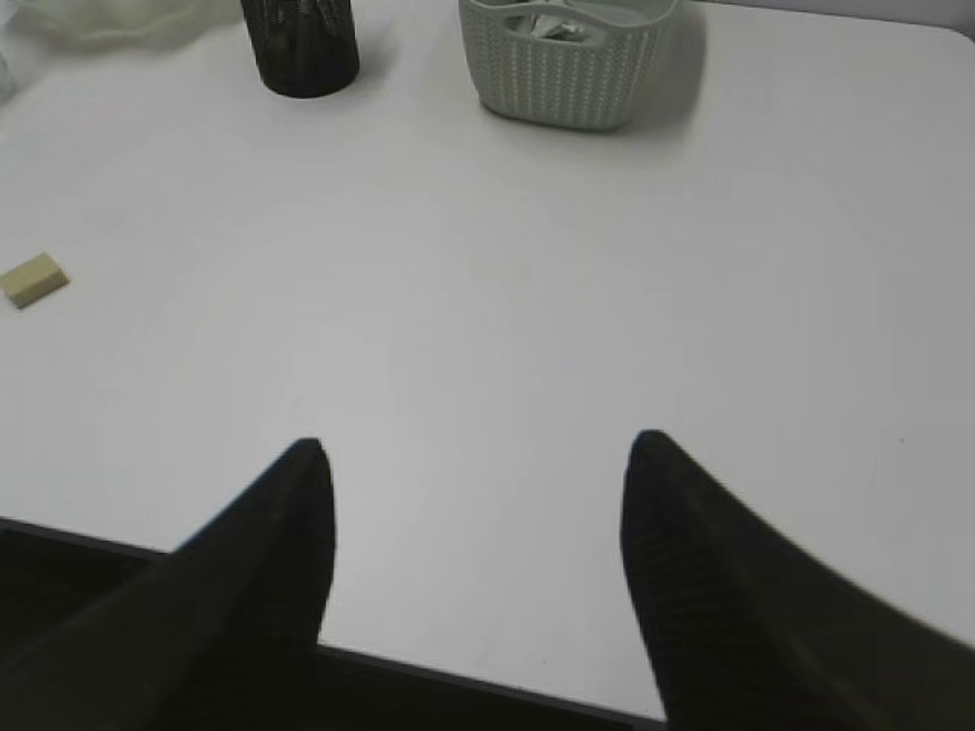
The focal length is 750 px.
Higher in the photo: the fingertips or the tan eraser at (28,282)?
the tan eraser at (28,282)
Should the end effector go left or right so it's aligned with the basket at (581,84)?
right
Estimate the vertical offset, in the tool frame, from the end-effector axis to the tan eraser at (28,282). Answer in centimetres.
7.5cm down
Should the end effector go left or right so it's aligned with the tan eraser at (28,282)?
left
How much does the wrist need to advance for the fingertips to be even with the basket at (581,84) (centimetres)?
41.9cm
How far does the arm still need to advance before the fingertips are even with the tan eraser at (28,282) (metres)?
0.311m
